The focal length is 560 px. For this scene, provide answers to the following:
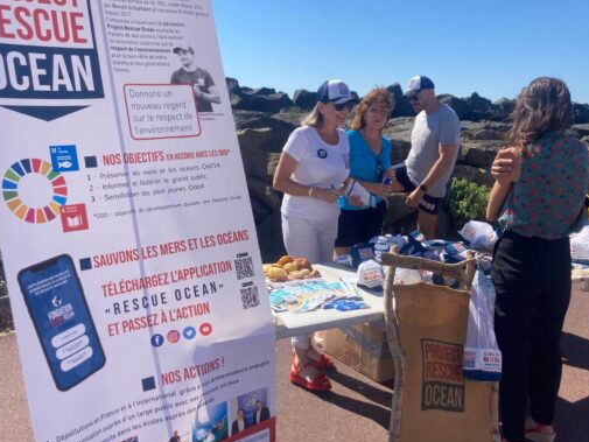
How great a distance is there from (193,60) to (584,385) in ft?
11.1

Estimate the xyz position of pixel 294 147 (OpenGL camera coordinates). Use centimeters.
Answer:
(0, 45, -338)

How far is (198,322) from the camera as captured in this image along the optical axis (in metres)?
2.02

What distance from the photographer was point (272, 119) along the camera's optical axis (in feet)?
30.1

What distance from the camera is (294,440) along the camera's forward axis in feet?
9.99

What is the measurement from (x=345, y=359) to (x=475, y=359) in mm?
1551

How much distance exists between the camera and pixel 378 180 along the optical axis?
3.92m

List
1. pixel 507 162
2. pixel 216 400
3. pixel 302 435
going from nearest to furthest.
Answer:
pixel 216 400, pixel 507 162, pixel 302 435

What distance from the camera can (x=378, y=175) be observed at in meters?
3.92

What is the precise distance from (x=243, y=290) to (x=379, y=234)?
1892 mm

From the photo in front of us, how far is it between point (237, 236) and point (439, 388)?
4.17 feet

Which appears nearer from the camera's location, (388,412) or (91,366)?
(91,366)

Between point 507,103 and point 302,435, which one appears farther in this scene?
point 507,103

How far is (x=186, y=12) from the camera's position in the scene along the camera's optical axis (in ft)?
6.66

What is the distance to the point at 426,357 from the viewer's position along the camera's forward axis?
104 inches

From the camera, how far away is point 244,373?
216 centimetres

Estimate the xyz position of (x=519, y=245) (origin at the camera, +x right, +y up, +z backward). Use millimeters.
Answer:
(1060, -115, -2639)

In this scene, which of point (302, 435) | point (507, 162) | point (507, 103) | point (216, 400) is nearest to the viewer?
point (216, 400)

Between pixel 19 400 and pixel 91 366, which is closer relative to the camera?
pixel 91 366

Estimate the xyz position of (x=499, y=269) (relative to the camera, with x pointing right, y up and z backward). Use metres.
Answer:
(1.00, -0.24, -2.72)

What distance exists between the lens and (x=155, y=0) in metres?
1.95

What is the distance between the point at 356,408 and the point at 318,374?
329mm

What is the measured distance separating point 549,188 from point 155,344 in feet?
5.99
